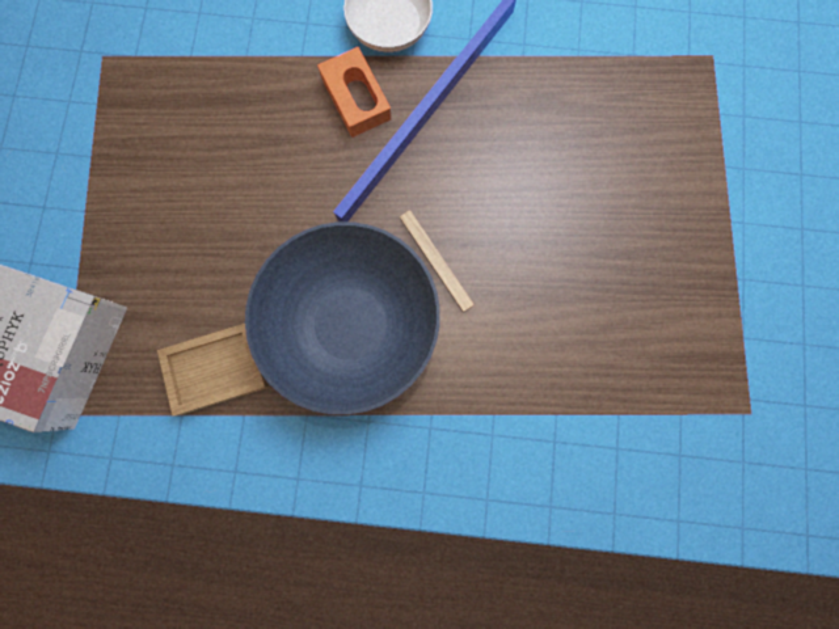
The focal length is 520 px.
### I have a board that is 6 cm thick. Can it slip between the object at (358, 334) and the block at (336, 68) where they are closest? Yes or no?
Yes.

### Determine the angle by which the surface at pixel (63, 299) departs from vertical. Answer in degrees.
90 degrees.

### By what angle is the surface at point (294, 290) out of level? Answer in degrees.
46 degrees.

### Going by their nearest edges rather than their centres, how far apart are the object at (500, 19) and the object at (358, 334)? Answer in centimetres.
3 cm.

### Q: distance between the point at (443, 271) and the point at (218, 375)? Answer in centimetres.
23 cm.

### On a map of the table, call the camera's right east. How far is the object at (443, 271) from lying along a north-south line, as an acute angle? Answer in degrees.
34 degrees.

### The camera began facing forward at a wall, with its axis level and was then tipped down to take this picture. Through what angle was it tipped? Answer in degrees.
80 degrees.

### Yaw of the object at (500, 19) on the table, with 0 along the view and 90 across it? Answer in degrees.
36 degrees.

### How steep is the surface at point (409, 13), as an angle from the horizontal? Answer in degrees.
1 degree.

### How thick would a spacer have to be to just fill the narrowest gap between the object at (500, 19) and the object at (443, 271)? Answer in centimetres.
4 cm.

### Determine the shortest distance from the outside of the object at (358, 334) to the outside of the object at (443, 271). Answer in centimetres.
3 cm.

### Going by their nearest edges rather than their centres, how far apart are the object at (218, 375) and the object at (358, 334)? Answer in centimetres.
2 cm.

